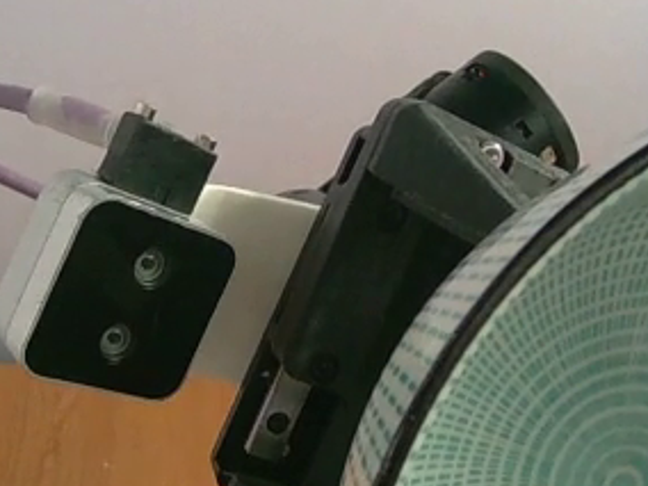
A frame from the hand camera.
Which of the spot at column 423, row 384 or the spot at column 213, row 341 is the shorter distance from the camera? The spot at column 423, row 384.
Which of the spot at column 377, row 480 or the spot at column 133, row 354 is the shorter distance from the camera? The spot at column 377, row 480.
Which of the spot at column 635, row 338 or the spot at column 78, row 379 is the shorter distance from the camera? The spot at column 635, row 338.
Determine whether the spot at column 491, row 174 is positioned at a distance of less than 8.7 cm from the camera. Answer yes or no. No.
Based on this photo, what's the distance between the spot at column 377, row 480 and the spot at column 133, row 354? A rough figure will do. Around 13 cm.
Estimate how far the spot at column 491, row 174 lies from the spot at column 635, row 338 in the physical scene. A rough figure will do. Around 6 cm.
